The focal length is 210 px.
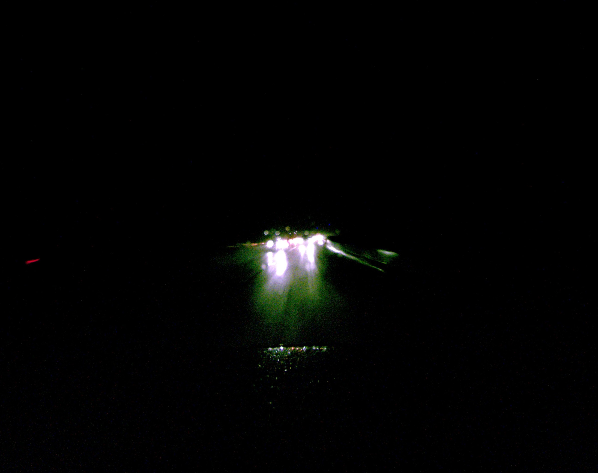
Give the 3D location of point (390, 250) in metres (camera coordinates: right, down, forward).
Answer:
(4.06, 0.55, 9.50)

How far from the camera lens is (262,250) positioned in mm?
27096

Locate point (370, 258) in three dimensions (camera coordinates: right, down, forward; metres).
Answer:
(3.54, 1.00, 10.60)

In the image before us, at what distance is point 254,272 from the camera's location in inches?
407

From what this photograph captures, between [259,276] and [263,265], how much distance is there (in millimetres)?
3711

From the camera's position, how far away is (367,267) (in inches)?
414

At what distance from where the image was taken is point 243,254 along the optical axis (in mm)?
22515

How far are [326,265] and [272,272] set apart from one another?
312 cm

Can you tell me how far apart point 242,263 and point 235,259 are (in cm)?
283

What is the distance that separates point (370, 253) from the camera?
1072 centimetres

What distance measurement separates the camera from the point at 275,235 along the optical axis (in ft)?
17.7

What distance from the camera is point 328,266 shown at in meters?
11.1

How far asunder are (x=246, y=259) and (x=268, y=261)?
1983 mm

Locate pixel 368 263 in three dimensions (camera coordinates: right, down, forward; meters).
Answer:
(3.43, 1.25, 10.50)

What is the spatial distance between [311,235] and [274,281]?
38.5 meters

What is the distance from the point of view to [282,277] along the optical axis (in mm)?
8688

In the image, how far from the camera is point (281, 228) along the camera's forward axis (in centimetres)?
554
